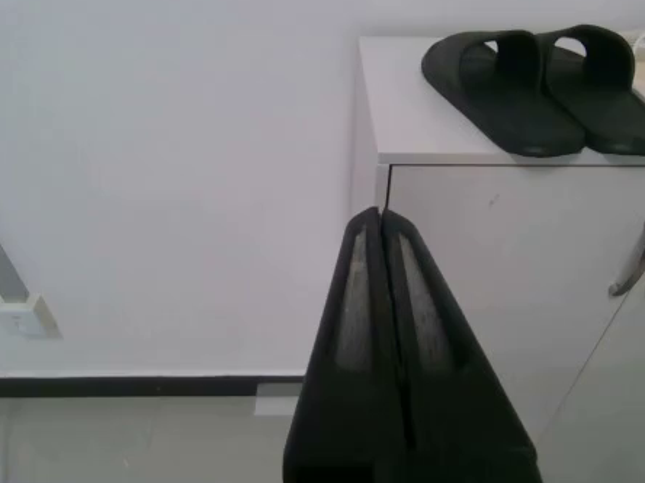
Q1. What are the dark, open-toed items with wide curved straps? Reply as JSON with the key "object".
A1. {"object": "slippers"}

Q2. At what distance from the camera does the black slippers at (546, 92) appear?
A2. 347 millimeters

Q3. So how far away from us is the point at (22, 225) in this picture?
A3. 642 millimeters

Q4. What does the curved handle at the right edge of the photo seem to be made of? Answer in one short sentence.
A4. It seems to be made of metal.

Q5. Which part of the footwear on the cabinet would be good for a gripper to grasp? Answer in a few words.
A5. The raised strap of one slipper.

